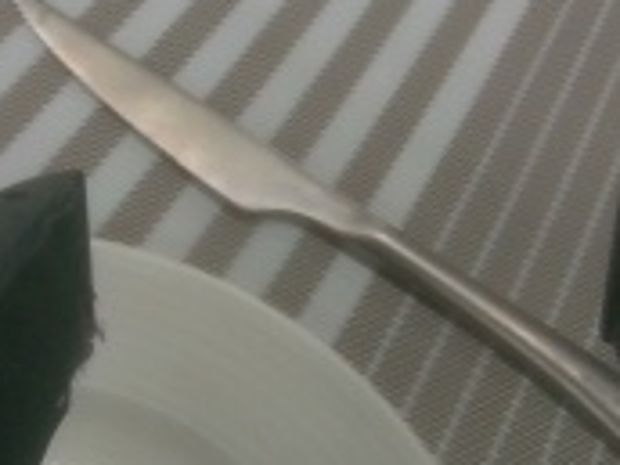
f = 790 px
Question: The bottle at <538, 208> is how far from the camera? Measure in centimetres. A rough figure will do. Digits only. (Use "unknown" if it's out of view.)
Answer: unknown

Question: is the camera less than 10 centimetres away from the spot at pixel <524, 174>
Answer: no

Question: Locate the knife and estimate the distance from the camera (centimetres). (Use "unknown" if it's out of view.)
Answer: <326, 221>, 23 centimetres

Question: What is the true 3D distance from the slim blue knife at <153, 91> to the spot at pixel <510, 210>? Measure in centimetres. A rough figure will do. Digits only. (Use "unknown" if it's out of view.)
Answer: unknown

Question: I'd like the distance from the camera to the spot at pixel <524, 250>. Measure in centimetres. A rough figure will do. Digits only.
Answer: 24

